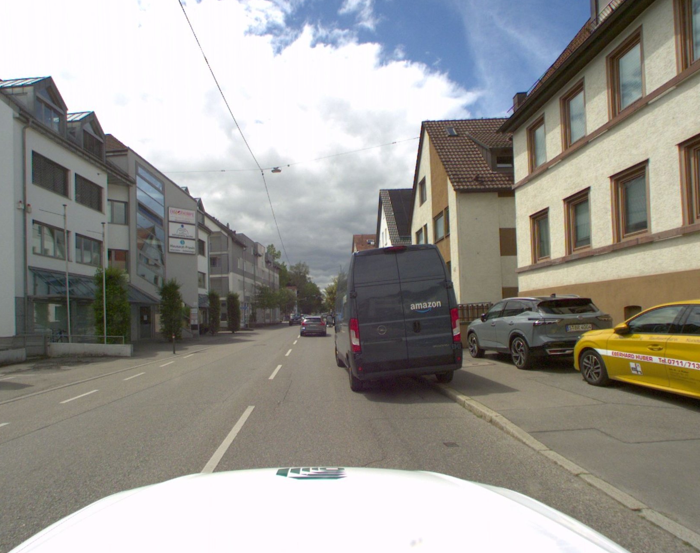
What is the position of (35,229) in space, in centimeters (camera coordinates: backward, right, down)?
(-2050, -1662, -245)

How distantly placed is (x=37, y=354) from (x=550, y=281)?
19307 millimetres

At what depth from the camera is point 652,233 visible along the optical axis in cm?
951

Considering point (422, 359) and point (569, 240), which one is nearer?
point (422, 359)

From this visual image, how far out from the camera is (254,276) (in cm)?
6200

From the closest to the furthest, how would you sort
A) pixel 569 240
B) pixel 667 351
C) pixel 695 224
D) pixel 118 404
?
pixel 667 351 → pixel 118 404 → pixel 695 224 → pixel 569 240

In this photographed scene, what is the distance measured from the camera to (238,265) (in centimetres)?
5364

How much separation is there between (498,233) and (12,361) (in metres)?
21.4

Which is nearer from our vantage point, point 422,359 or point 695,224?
point 422,359

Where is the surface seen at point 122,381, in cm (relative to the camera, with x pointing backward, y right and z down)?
(-1011, -596, 270)

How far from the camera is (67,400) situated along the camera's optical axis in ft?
25.4

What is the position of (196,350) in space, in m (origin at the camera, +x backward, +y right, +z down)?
(-20.00, -7.80, 3.66)

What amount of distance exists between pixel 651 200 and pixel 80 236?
79.1ft

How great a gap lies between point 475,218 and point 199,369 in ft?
49.2

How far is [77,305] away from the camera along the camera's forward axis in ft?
68.0

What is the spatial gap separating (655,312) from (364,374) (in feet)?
14.5

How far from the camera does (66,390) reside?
9.02 m

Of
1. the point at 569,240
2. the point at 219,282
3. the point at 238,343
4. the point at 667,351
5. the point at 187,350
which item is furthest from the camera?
the point at 219,282

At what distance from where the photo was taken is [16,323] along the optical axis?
1646 centimetres

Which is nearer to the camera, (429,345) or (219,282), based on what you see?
(429,345)

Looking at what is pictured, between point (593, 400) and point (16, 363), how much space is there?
1770cm

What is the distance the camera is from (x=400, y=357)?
24.7ft

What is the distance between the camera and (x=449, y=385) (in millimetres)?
8155
